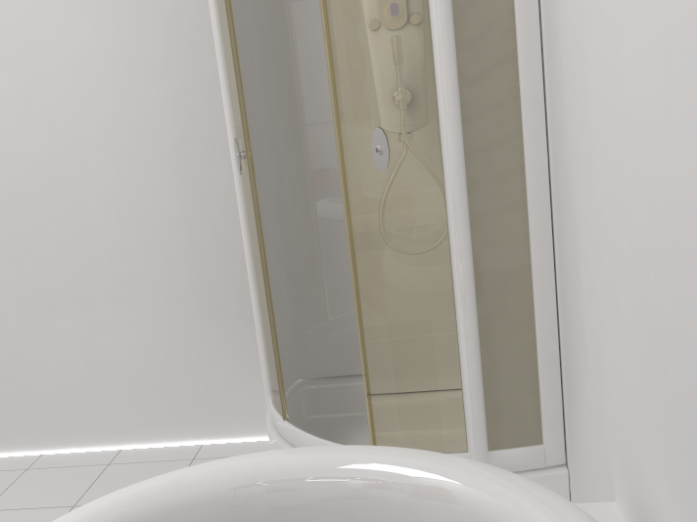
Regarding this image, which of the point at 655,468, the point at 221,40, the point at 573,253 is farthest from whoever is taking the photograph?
the point at 221,40

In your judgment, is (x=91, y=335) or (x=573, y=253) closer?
(x=573, y=253)

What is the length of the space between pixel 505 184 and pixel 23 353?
211 centimetres

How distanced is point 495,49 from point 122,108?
1539mm

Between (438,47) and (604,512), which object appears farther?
(438,47)

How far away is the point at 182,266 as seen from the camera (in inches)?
126

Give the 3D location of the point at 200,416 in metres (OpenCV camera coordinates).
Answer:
(-0.57, 0.60, 3.32)

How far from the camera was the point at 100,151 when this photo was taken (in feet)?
10.3

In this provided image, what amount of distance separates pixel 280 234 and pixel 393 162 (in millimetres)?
1034

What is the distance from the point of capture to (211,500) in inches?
58.4

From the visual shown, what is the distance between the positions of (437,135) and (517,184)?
0.23 m

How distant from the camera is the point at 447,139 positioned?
2.10 m

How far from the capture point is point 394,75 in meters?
2.11

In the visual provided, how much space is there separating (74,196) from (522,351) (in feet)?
5.92

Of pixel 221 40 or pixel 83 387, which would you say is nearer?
pixel 221 40

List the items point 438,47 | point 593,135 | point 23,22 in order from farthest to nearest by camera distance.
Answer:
point 23,22 → point 438,47 → point 593,135

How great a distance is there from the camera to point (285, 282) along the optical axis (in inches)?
124

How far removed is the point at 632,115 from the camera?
1.19m

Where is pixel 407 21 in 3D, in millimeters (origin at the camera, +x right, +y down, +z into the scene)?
(139, -564, 2080)

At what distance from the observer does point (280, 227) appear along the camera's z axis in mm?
3113

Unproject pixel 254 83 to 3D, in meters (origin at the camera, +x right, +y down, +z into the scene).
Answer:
(-0.32, -0.60, 2.98)

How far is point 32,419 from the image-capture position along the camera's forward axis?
339 cm

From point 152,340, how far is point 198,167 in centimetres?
69
